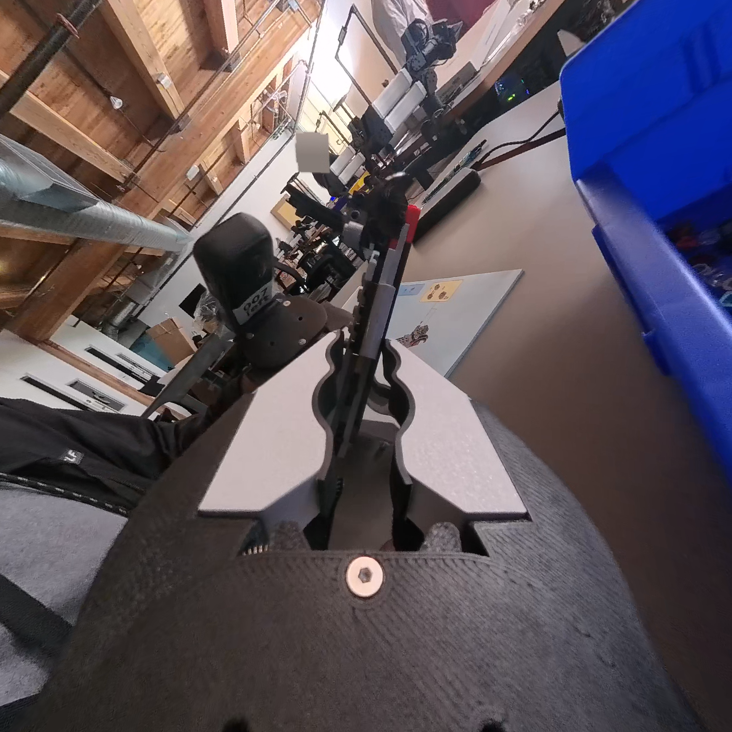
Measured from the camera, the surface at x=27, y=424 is 294 mm away.
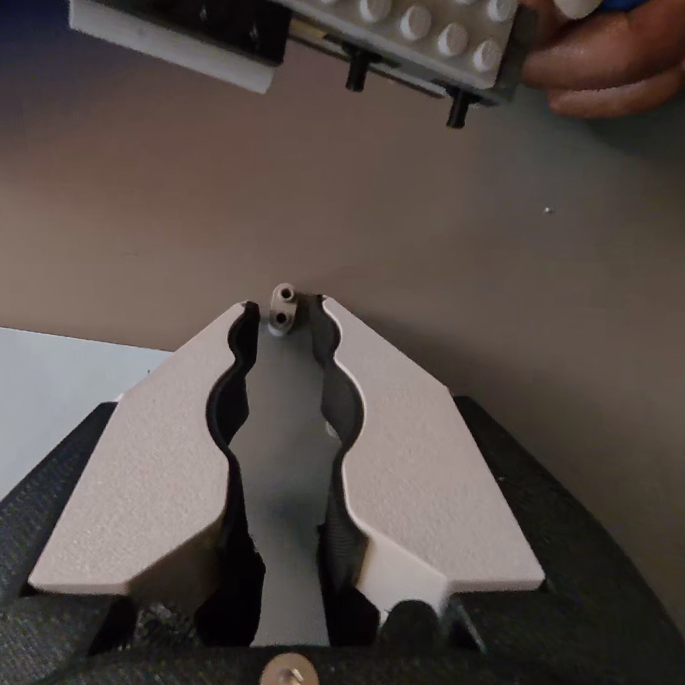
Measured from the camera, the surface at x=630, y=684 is 57 mm away.
